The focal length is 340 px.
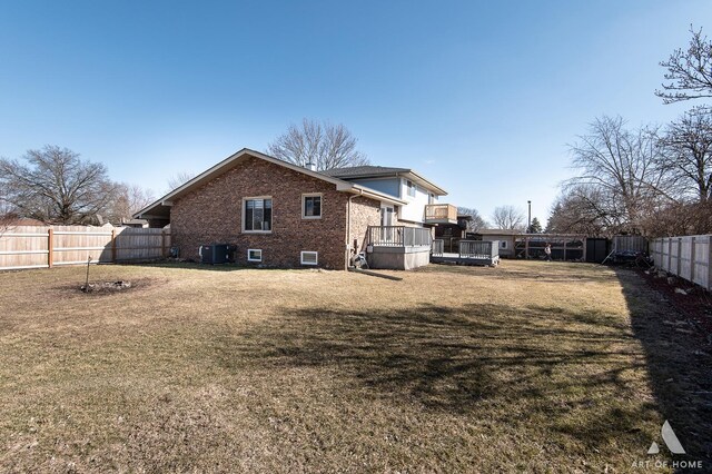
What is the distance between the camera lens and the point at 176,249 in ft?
58.7

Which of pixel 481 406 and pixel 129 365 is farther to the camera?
pixel 129 365

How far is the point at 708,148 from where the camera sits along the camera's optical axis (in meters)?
10.1

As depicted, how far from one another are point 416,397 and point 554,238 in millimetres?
27619

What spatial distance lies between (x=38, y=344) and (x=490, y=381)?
582 centimetres

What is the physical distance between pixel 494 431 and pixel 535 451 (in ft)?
1.01

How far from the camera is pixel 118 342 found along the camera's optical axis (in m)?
4.76

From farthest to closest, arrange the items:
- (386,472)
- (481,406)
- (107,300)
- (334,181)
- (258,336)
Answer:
(334,181), (107,300), (258,336), (481,406), (386,472)

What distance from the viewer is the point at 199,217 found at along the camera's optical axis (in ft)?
57.4

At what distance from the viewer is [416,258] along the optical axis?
650 inches

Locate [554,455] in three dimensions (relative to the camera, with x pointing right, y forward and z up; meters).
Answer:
(1.41, 2.43, -1.55)

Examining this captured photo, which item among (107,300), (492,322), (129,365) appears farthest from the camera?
(107,300)

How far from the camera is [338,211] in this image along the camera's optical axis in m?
14.2

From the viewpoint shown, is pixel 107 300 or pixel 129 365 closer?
pixel 129 365

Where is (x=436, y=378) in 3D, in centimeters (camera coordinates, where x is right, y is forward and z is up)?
(87, 368, -153)

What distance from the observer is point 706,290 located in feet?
31.4

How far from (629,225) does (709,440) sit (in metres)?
29.7

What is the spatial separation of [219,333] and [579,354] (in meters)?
5.07

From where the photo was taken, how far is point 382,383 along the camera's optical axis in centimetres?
356

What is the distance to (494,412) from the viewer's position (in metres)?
3.00

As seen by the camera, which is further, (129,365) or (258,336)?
(258,336)

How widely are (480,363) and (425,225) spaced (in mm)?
21282

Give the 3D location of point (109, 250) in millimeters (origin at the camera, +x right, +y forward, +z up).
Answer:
(-11501, 15961, -649)
